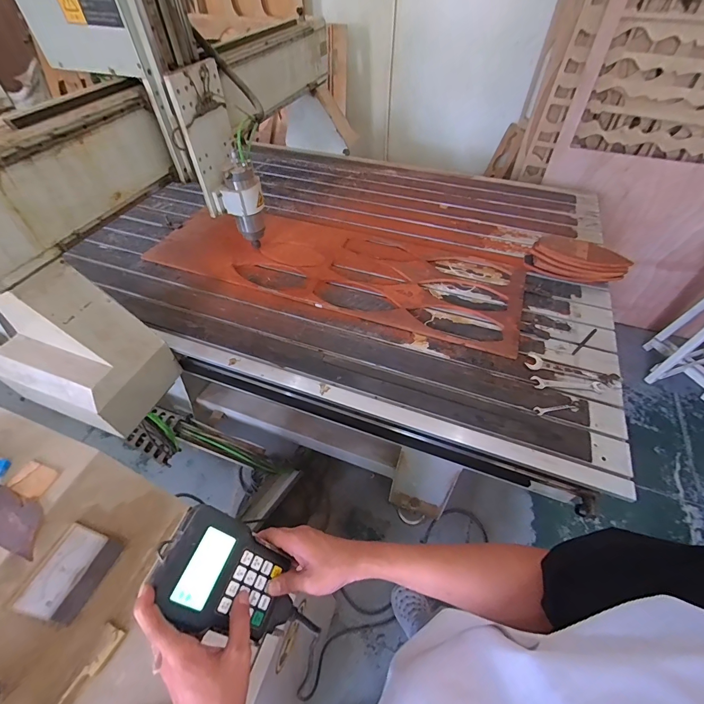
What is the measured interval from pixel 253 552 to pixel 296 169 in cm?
188.3

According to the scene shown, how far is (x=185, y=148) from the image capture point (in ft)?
3.425

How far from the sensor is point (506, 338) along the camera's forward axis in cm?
105.2

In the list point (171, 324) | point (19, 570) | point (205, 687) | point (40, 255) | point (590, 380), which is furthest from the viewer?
point (171, 324)

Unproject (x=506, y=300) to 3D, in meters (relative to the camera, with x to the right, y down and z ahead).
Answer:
(0.525, -0.174, 1.191)

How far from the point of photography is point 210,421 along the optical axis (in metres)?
1.531

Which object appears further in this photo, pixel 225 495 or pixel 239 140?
pixel 225 495

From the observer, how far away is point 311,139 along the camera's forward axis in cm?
191.0

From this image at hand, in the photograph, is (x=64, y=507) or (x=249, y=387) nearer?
(x=64, y=507)

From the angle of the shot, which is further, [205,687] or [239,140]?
[239,140]

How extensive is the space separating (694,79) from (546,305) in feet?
5.087

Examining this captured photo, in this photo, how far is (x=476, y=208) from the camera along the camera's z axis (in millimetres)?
1598

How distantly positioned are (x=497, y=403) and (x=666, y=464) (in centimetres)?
133.2

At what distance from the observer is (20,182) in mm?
754

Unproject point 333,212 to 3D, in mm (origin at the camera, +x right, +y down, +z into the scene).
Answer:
(-84, -623, 1563)

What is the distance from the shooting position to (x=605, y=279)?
122.8 centimetres

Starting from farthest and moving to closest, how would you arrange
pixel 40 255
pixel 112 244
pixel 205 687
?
pixel 112 244 → pixel 40 255 → pixel 205 687

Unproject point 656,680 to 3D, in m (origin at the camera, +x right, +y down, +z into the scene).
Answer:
(0.173, 0.187, 0.199)

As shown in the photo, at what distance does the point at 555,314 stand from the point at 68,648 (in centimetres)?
136.4

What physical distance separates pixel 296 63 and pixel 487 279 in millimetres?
1246

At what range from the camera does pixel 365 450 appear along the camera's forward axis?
1.324 metres

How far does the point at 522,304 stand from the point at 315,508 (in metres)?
1.165

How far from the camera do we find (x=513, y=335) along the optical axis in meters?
1.073
